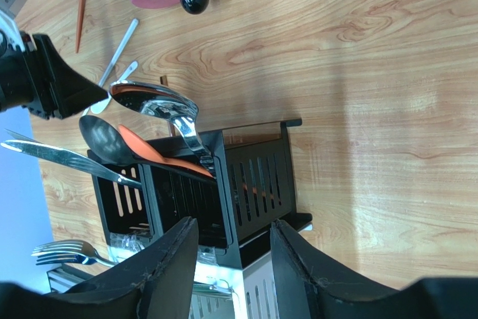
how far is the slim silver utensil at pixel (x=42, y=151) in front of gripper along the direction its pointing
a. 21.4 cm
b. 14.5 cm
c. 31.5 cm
b. 14.5 cm
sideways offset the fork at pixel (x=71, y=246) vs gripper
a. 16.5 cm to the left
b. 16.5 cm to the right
a. 16.5 cm to the left
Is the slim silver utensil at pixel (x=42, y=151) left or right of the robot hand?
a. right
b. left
b. left
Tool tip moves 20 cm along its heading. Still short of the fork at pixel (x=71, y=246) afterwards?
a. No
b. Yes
a. No
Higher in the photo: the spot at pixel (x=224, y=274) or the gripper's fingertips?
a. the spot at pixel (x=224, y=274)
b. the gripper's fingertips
b. the gripper's fingertips
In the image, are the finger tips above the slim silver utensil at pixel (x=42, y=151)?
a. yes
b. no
b. no
